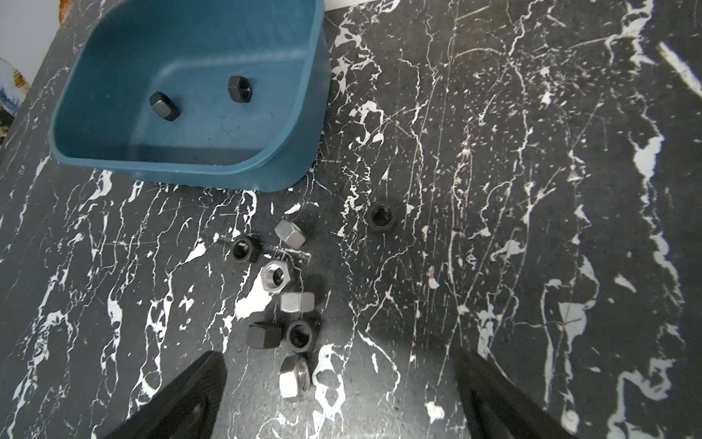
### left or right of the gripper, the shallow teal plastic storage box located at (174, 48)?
Left

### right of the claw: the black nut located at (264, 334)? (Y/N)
N

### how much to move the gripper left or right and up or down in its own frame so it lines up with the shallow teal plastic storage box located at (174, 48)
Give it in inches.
Left 7.9 inches / up 5.1 inches

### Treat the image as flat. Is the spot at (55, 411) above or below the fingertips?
Below

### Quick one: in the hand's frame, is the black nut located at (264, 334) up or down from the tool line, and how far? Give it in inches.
Down 2.1 inches

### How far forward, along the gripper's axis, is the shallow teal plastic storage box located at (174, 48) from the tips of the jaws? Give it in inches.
11.0 inches

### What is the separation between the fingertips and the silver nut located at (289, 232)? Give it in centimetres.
10.5 centimetres

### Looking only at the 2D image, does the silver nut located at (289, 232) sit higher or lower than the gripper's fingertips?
Higher

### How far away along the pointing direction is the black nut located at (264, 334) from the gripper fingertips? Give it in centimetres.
5.6 centimetres

